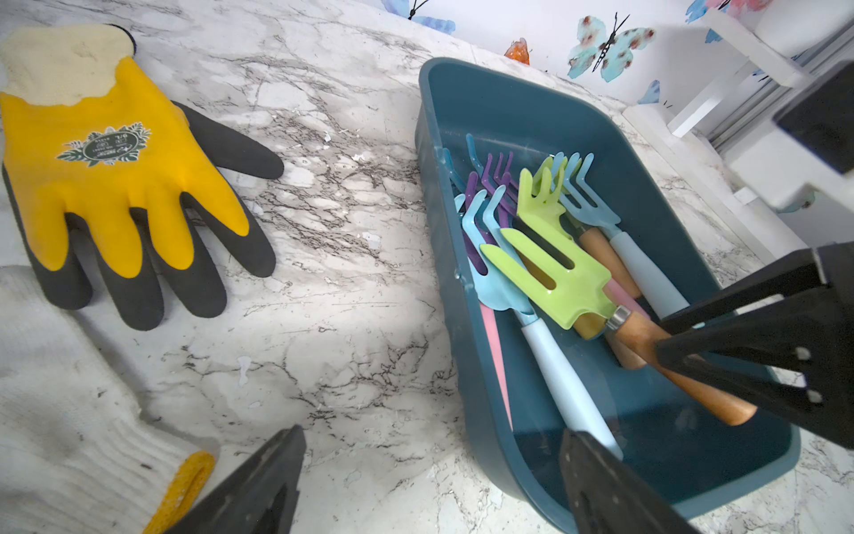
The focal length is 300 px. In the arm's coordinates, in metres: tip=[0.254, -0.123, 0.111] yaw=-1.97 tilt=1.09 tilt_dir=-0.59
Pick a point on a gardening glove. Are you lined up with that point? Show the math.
Gardening glove: at (114, 156)
Spot straight below the gripper: (373, 460)
Gap right in the image ≈ -0.181 m
Gap up in the image ≈ 0.146 m
Image right, in the arm's axes = (cos(yaw), sin(yaw)) = (cos(-1.97), sin(-1.97)) = (-0.389, -0.921)
Image up, in the arm's axes = (-sin(yaw), cos(yaw)) = (0.921, -0.389)
Move = gap right × image right + gap up × image up = -0.181 × (-0.389, -0.921) + 0.146 × (0.921, -0.389) = (0.205, 0.110) m
Goal = tip + move = (0.254, -0.123) + (0.205, 0.110) = (0.459, -0.013) m
Distance to move = √(0.205² + 0.110²) = 0.233 m
Lined up (within 0.02 m)? 0.233 ≥ 0.02, so no
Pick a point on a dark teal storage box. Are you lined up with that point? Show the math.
Dark teal storage box: at (704, 462)
Spot straight below the gripper: (373, 460)
Gap right in the image ≈ 0.211 m
Gap up in the image ≈ 0.000 m
Image right, in the arm's axes = (cos(yaw), sin(yaw)) = (cos(-1.97), sin(-1.97)) = (-0.389, -0.921)
Image up, in the arm's axes = (-sin(yaw), cos(yaw)) = (0.921, -0.389)
Move = gap right × image right + gap up × image up = 0.211 × (-0.389, -0.921) + 0.000 × (0.921, -0.389) = (-0.082, -0.194) m
Goal = tip + move = (0.254, -0.123) + (-0.082, -0.194) = (0.172, -0.317) m
Distance to move = √((-0.082)² + (-0.194)²) = 0.211 m
Lined up (within 0.02 m)? 0.211 ≥ 0.02, so no
